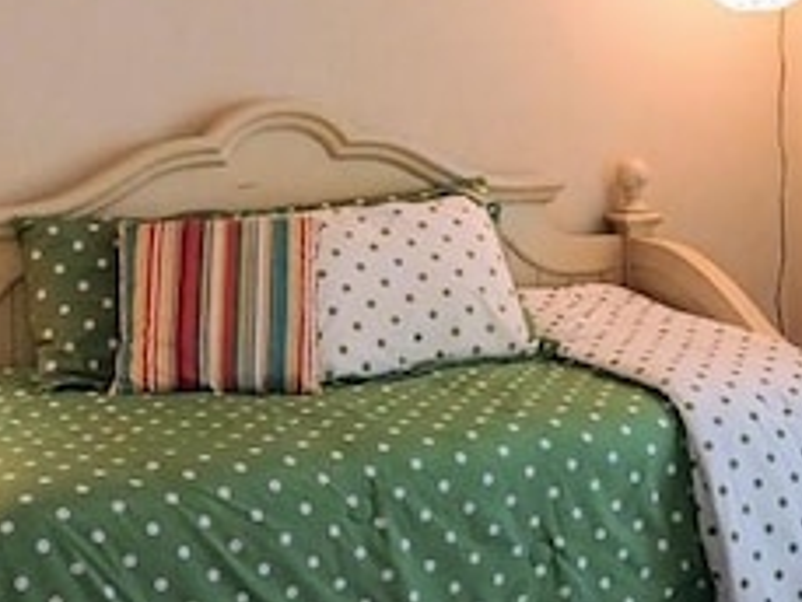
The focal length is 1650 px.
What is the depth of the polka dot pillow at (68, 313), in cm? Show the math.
Endpoints: (68, 214), (68, 389)
True span ≈ 35.0 cm
Span in the image = 389 − 214 = 175 px
Distance from the camera = focal length × true span / span in the image = 1650 × 35.0 / 175 = 330.0 cm
